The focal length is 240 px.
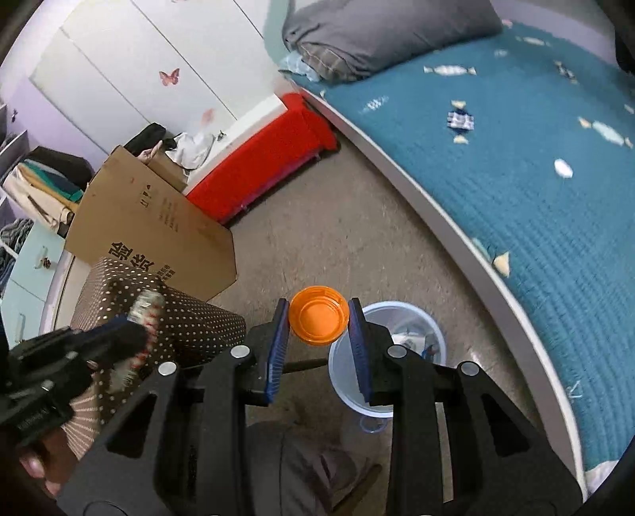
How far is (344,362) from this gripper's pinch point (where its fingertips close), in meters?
0.469

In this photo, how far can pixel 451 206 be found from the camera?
356 mm

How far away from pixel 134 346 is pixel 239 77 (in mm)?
1432

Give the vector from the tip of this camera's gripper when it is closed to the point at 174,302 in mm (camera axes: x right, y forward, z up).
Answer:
(-209, 171, -47)

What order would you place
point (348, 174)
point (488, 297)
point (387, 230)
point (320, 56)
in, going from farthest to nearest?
1. point (348, 174)
2. point (387, 230)
3. point (320, 56)
4. point (488, 297)

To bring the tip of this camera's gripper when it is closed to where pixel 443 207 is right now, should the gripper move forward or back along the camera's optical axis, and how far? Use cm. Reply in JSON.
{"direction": "forward", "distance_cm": 24.4}

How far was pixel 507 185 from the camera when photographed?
0.305 meters

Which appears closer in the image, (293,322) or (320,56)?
(293,322)

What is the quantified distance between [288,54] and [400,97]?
2.744 feet

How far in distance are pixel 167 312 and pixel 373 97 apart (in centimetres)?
71.5

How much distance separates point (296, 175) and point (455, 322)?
1.080 meters

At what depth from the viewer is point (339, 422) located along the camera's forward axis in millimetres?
636

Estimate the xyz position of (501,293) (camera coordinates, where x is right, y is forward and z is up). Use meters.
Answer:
(0.265, 0.276, -0.070)

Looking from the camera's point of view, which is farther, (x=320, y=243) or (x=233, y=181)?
(x=233, y=181)

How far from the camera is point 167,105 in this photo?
1.030 meters

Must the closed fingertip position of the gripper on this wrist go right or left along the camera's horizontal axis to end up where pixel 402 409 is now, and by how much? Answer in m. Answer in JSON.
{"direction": "right", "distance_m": 0.022}

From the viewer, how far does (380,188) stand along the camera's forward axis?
0.998 m

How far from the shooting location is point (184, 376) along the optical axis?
6.4cm

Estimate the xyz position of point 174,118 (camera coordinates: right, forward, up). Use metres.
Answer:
(-0.837, 1.106, 0.733)

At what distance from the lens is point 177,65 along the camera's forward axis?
884mm

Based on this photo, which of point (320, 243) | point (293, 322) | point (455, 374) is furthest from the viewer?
point (320, 243)

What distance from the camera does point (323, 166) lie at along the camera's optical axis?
4.120 ft

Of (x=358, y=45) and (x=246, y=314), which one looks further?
(x=246, y=314)

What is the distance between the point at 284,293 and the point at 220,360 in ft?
3.060

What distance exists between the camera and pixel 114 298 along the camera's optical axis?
0.196 meters

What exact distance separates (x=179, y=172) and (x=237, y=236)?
19.44 inches

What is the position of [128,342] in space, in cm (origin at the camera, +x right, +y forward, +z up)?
(-10.4, 9.6, -5.4)
